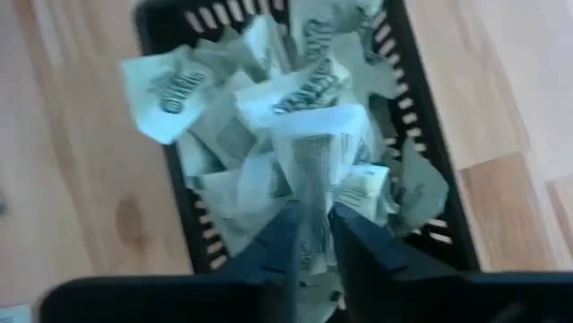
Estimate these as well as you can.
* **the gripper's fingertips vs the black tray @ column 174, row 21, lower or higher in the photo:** Lower
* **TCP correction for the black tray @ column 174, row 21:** Left: 2.4 inches and up: 2.7 inches
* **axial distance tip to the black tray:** 1.7 inches
